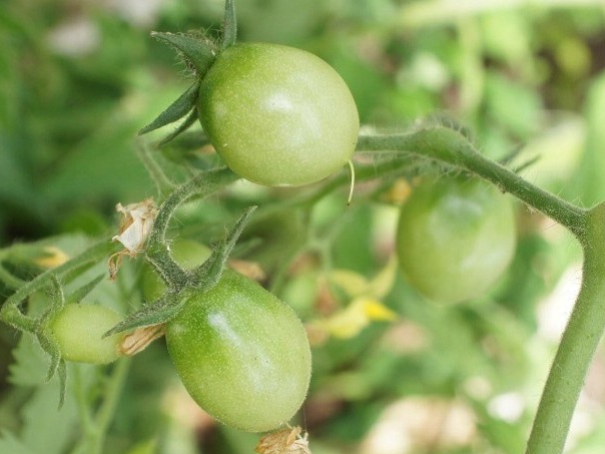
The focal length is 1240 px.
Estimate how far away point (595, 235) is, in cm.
19.7
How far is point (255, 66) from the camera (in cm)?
18.7
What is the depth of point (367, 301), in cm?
27.6
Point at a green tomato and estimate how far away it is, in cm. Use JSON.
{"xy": [277, 113], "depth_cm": 18.7}
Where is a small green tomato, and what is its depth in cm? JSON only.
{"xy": [241, 354], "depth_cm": 18.7}
